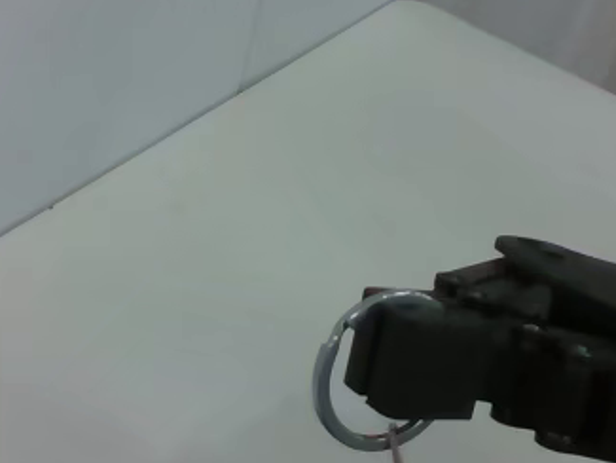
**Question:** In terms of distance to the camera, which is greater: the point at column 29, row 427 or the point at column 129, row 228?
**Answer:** the point at column 129, row 228

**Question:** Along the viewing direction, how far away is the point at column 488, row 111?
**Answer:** around 74.0 cm

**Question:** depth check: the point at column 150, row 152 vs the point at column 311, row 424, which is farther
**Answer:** the point at column 150, row 152

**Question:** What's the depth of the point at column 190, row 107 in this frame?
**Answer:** around 63.4 cm

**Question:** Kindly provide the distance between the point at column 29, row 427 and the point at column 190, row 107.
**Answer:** around 23.3 cm

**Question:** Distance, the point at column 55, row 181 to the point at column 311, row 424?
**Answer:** around 17.2 cm

